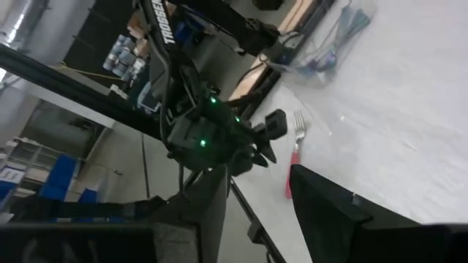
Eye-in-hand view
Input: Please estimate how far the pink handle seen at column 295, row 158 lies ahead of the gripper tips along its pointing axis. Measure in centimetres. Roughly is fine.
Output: 37 cm ahead.
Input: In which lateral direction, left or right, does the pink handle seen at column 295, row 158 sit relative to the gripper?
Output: Hmm, right.
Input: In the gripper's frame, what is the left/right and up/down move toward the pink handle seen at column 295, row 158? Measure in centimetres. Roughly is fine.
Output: You'd move 12 cm to the right and 18 cm down.
